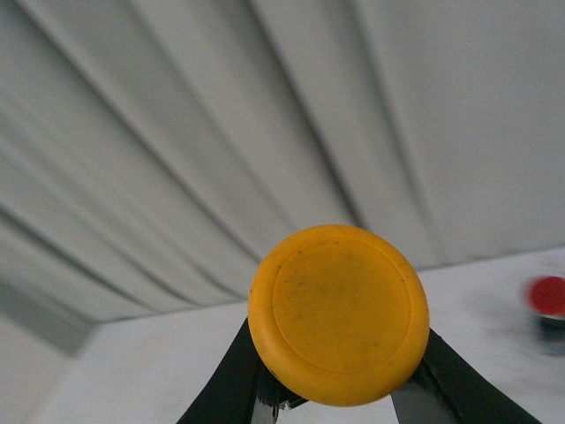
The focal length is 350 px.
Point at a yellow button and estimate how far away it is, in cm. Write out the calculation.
Location: (340, 320)
Edge pixels: (338, 225), (338, 405)
Span in pixels = 405 - 225 = 180 px
Physical span: about 3.5 cm
Distance from the camera = focal length * physical span / span in pixels = 350 * 3.5 / 180 = 6.8 cm
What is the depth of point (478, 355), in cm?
35.7
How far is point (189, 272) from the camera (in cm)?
57.0
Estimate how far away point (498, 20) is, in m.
0.231
